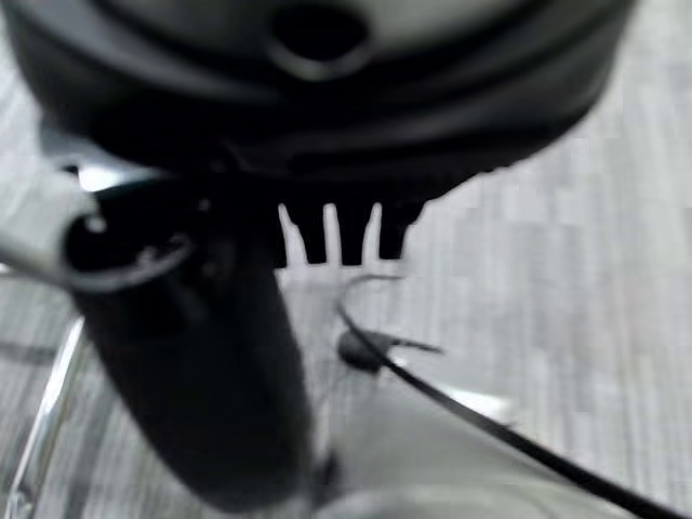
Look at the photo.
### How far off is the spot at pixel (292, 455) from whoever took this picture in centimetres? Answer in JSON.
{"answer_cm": 8.9}

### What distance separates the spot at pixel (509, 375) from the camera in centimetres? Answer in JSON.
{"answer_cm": 56.9}

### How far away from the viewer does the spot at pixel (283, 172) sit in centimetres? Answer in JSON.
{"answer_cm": 6.6}

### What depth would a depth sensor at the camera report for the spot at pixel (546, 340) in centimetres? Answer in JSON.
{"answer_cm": 58.2}

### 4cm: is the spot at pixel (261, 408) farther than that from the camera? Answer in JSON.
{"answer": true}

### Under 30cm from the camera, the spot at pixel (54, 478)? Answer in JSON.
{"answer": false}

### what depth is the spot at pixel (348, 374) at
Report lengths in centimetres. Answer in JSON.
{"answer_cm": 59.0}

